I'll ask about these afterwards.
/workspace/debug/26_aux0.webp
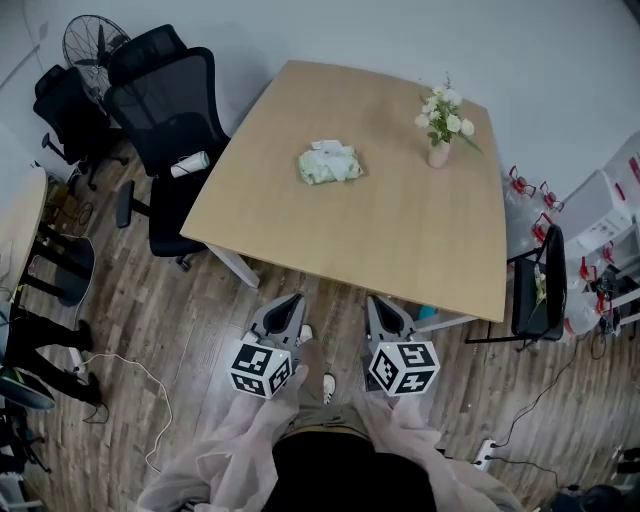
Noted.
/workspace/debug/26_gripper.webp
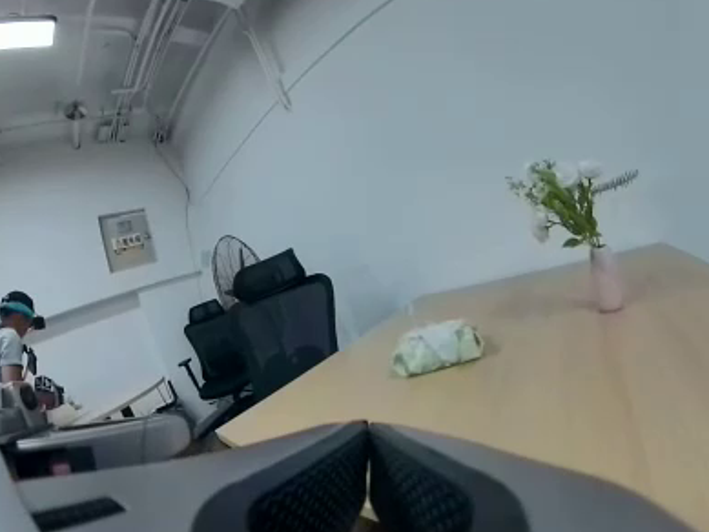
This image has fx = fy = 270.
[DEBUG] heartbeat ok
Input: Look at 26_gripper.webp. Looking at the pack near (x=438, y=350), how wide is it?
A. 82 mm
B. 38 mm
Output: A
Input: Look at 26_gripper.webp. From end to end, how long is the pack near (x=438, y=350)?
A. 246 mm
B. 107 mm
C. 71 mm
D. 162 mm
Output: D
